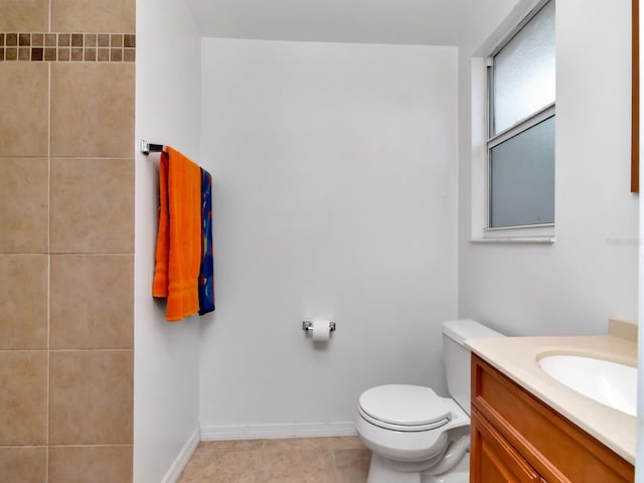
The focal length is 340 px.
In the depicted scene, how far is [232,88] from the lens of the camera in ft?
6.58

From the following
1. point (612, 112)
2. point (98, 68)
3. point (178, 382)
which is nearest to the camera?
point (612, 112)

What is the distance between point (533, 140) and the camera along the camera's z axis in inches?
57.9

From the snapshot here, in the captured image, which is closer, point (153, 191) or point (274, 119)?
point (153, 191)

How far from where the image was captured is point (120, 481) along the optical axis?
1.27 m

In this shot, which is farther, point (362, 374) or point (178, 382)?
point (362, 374)

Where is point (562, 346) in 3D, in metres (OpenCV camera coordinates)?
(0.65, 0.29, 0.91)

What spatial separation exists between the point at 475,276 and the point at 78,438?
1.93 metres

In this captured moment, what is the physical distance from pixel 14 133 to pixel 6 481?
52.1 inches

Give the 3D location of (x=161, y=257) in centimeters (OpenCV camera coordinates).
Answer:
(-68, 7, 141)

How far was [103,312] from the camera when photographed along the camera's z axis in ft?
4.21

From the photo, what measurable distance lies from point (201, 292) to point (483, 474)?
4.54ft

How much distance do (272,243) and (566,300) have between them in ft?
4.74

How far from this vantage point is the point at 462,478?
1.49 metres

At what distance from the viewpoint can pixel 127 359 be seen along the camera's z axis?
4.20 feet

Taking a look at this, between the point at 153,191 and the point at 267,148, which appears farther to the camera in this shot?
the point at 267,148

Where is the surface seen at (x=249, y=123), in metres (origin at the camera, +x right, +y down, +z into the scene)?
(-0.44, -0.71, 2.01)

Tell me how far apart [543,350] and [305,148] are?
5.18 ft

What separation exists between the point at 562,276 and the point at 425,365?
1097 millimetres

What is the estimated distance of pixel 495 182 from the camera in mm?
1804

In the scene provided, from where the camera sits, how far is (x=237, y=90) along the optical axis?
2010mm

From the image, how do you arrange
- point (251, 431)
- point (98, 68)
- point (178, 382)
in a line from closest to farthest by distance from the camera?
point (98, 68), point (178, 382), point (251, 431)

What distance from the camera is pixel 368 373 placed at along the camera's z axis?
6.70 feet
